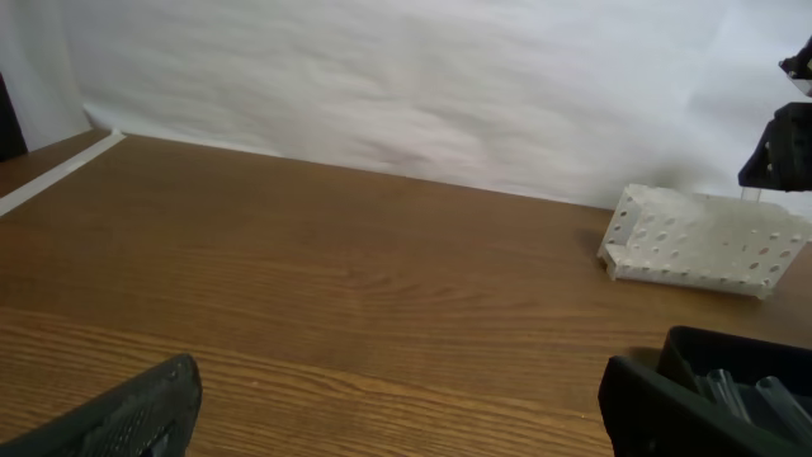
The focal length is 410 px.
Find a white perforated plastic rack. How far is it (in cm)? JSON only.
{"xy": [720, 243], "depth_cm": 42.5}
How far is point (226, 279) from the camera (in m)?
0.383
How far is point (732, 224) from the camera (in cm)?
41.4
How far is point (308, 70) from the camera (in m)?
0.580
